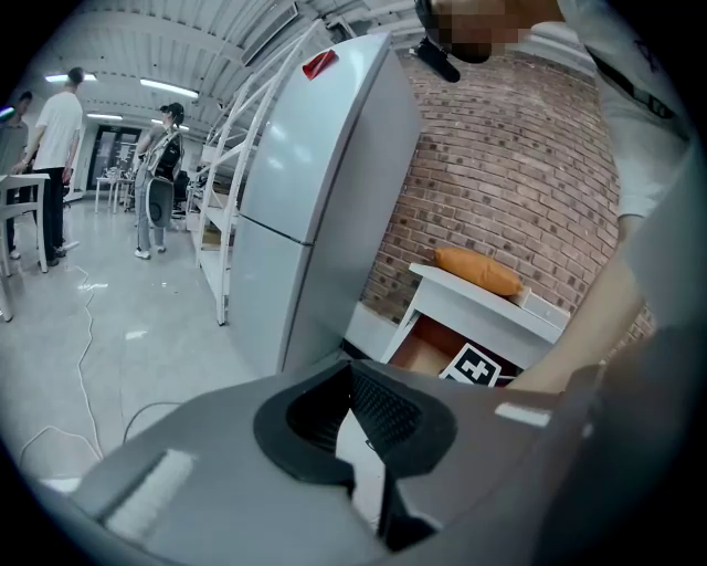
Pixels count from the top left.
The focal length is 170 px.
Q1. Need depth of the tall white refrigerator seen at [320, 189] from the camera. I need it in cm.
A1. roughly 40.2 centimeters

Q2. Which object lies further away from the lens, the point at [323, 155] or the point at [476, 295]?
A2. the point at [323, 155]

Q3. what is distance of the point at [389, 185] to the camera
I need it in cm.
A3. roughly 68.8 centimeters

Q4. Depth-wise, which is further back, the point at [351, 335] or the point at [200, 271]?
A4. the point at [200, 271]

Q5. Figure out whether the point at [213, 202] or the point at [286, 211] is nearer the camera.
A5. the point at [286, 211]

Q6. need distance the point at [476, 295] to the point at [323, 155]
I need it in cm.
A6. roughly 48.3 centimeters

